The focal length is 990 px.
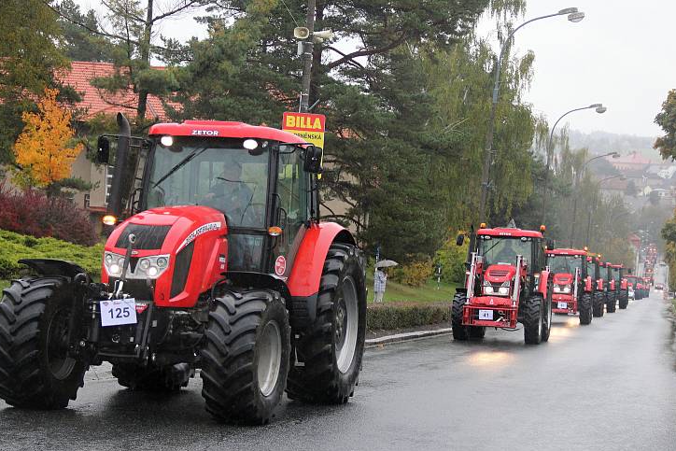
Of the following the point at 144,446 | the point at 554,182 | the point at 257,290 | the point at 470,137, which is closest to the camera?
the point at 144,446

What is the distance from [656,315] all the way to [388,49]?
1179 inches

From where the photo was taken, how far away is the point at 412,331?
2488cm

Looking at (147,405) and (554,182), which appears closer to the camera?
(147,405)

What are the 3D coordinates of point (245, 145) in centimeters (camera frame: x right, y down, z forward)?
(-94, -81, 1007)

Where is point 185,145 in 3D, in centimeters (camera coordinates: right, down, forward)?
(-157, -83, 1025)

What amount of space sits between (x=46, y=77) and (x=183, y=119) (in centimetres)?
1074

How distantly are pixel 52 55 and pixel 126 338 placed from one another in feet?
114

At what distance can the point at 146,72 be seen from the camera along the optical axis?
27941 millimetres

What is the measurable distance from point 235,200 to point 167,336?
5.74ft

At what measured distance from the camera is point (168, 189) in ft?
33.4

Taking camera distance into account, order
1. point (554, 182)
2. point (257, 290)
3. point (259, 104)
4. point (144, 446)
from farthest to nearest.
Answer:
1. point (554, 182)
2. point (259, 104)
3. point (257, 290)
4. point (144, 446)

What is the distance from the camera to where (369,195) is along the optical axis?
36.0 metres

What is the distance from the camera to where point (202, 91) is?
30.2m

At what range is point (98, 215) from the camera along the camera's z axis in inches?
1899

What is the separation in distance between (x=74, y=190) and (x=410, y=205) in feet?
59.4

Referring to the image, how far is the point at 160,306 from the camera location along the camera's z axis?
898 centimetres

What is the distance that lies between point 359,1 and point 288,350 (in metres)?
25.4

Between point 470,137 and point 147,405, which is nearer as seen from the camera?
point 147,405

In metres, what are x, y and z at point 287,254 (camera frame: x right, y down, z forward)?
(-0.54, 0.31, 10.48)

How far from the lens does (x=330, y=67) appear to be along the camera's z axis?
3520 cm

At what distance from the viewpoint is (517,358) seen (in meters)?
19.6

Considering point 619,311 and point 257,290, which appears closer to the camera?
point 257,290
